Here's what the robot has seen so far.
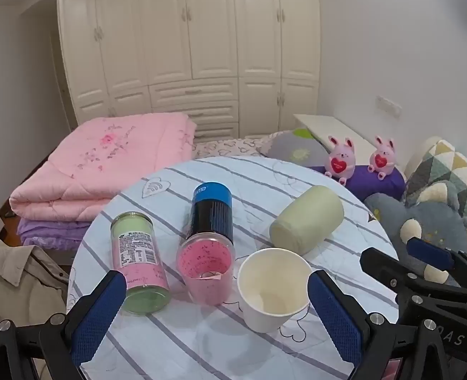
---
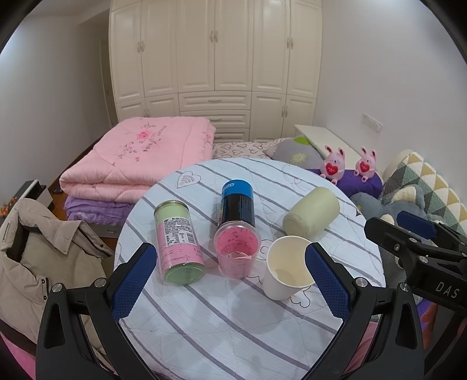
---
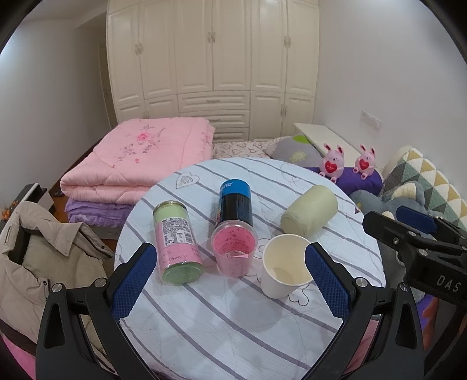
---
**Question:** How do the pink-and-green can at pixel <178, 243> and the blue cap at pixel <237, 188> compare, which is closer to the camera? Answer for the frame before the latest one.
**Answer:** The pink-and-green can.

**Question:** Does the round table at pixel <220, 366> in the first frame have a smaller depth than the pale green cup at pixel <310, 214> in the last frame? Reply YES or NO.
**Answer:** YES.

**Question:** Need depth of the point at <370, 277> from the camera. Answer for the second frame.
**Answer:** 23.0 cm.

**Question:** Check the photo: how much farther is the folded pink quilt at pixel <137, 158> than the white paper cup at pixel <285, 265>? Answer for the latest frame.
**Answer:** 63.8 cm.

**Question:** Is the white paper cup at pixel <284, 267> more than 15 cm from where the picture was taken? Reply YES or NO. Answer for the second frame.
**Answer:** YES.

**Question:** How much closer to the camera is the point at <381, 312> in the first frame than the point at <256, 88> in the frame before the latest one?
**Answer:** 147.1 cm.

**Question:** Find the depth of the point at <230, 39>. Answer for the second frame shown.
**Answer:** 132.7 cm.

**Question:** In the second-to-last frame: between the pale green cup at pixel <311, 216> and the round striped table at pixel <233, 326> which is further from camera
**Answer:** The pale green cup.

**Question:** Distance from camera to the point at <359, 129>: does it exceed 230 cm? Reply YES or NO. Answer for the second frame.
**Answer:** NO.

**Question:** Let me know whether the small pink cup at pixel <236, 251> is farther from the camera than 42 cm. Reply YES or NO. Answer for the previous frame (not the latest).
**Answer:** NO.

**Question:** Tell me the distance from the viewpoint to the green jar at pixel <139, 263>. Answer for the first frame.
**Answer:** 21.9 cm.

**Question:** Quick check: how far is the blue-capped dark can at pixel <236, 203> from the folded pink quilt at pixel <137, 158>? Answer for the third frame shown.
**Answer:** 80.9 cm.

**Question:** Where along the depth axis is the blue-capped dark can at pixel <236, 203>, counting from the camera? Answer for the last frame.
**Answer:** 30.7 cm.

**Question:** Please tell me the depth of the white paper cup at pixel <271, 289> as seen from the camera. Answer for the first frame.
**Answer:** 24.5 cm.

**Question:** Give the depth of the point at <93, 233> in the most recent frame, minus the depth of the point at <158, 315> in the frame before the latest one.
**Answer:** 30.0 cm.

